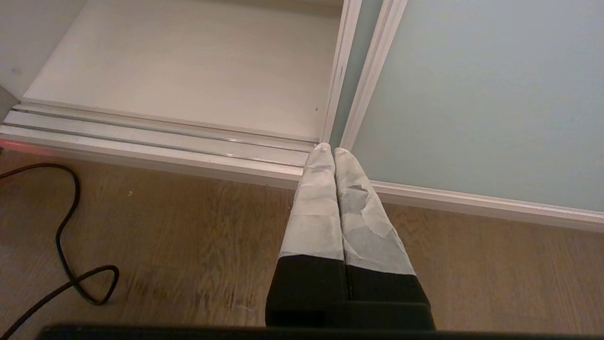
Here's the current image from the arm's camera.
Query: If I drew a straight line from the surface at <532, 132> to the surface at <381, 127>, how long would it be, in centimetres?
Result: That's roughly 25.2 centimetres.
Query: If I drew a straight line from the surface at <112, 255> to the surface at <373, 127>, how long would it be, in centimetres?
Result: That's roughly 62.0 centimetres.
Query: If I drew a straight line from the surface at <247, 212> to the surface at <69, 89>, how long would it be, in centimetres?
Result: That's roughly 56.1 centimetres.
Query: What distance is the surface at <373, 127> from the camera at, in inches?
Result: It's roughly 21.6 inches from the lens.
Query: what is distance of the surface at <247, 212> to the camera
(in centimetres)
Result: 72.5 centimetres.
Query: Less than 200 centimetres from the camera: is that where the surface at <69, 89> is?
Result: yes
